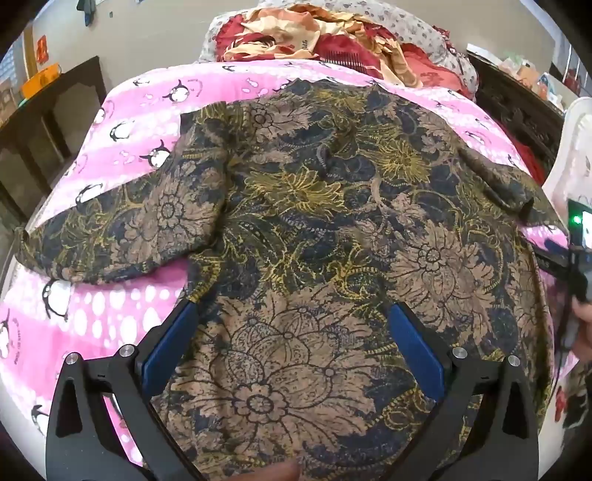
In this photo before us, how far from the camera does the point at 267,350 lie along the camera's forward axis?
13.2cm

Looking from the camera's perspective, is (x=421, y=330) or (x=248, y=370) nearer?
(x=421, y=330)

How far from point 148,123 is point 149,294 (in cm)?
30.9

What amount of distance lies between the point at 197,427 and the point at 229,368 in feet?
0.150

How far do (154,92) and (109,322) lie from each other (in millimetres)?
415

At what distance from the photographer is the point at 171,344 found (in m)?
0.079

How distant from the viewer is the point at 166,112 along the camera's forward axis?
0.995 ft

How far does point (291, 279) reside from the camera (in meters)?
0.163

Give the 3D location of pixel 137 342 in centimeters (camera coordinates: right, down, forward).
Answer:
(-12.2, 7.9, 13.6)

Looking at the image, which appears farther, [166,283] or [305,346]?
[166,283]

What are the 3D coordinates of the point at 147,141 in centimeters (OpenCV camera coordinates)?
(-23.0, -15.8, 28.2)

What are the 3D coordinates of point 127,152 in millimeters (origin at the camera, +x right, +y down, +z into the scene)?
(-259, -140, 269)

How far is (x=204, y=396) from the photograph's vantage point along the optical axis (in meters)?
0.105

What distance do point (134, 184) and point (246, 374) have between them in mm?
233

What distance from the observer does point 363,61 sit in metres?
0.623

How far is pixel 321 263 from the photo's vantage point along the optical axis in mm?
172

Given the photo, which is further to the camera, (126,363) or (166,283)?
(166,283)

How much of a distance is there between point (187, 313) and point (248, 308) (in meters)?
0.057

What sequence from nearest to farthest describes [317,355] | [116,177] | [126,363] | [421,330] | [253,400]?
[126,363]
[421,330]
[253,400]
[317,355]
[116,177]

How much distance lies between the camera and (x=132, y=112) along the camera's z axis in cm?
29.7

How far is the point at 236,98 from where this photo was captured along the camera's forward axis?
0.324m

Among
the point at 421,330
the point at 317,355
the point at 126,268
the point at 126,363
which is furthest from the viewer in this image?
the point at 126,268

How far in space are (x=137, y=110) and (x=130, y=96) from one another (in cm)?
6.2
